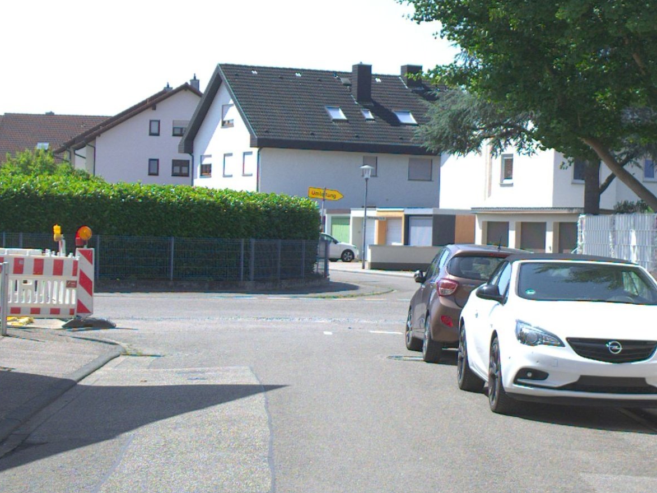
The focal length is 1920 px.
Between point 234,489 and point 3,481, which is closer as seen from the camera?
point 234,489

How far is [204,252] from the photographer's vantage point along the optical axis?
155ft

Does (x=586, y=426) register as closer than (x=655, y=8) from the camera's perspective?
Yes

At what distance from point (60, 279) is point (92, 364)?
8107mm

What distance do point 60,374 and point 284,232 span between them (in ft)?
99.5

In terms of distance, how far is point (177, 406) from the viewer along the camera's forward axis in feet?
56.3

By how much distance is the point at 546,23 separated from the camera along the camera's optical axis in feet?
88.2

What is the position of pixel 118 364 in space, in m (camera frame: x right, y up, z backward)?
(-2.47, -1.38, -22.53)

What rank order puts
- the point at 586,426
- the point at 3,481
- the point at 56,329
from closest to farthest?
the point at 3,481 < the point at 586,426 < the point at 56,329

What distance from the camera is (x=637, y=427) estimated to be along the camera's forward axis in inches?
663

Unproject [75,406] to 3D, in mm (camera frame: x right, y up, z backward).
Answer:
(-2285, -1435, -17293)

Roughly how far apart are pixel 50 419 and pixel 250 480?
4919mm

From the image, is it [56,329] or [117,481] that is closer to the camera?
[117,481]

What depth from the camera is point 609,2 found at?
25288 millimetres

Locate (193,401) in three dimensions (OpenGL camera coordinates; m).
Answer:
(-1.24, -1.42, -17.68)

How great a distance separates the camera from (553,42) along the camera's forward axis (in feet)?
93.8

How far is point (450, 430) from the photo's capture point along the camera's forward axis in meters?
15.2

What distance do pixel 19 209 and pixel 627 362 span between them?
29.2 meters

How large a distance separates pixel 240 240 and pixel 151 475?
1412 inches

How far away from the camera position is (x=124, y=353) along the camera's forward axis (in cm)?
2445

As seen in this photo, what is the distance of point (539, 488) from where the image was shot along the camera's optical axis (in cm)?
1191

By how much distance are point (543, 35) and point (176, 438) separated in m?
14.5

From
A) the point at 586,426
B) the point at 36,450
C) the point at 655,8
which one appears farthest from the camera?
the point at 655,8
